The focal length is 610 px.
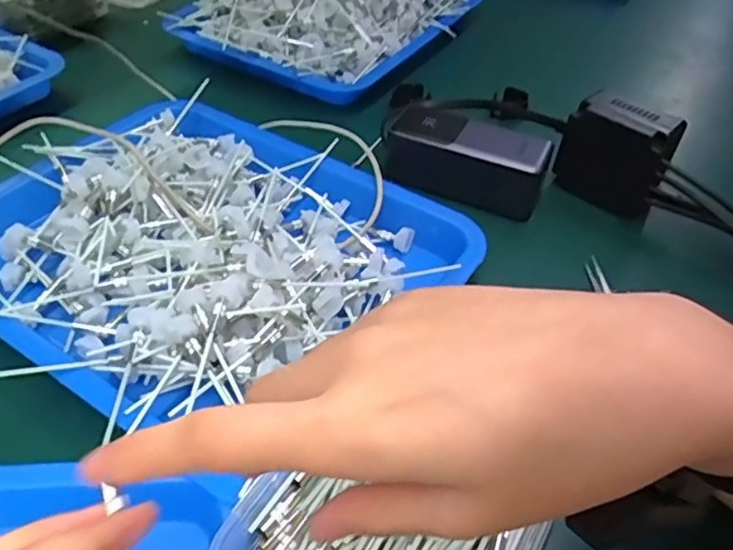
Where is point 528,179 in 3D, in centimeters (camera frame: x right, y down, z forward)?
(12.6, -7.5, 47.8)

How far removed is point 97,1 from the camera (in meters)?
0.72

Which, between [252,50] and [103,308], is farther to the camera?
[252,50]

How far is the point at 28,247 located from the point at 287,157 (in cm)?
20.3

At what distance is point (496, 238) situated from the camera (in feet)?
1.57

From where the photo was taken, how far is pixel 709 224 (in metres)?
0.47

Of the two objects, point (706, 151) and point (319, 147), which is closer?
point (319, 147)

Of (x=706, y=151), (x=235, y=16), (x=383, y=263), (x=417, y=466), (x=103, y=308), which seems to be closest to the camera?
(x=417, y=466)

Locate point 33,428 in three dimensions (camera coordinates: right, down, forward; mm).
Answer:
(-191, 88, 351)

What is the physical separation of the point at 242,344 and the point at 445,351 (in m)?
0.21

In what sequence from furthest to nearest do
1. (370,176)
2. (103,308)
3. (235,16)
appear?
(235,16)
(370,176)
(103,308)

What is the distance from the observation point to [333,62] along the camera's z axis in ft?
2.04

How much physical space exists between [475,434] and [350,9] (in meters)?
0.60

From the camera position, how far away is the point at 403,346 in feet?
0.54

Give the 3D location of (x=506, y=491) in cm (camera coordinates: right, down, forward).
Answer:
(3.5, 5.5, 15.4)

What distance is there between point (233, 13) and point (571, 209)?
403 mm

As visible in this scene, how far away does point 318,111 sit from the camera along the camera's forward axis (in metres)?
0.68

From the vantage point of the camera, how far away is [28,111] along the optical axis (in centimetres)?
59.4

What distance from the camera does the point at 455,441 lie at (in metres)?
0.15

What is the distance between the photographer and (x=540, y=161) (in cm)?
47.5

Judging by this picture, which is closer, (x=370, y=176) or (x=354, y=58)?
(x=370, y=176)

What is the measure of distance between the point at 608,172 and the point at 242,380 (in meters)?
0.34

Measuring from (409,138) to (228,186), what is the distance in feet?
0.49
